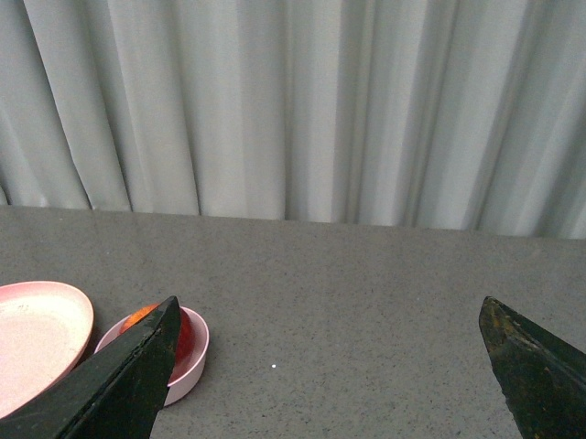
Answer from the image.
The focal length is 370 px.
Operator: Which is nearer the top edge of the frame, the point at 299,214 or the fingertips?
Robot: the point at 299,214
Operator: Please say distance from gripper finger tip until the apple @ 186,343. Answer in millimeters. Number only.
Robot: 351
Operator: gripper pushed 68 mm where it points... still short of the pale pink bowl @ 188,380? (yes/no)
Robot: yes
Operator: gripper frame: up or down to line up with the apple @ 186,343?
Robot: down
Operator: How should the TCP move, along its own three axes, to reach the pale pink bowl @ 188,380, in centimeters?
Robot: left by 11.6, down by 25.5, forward by 16.6
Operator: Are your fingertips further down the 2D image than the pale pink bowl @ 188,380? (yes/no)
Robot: no
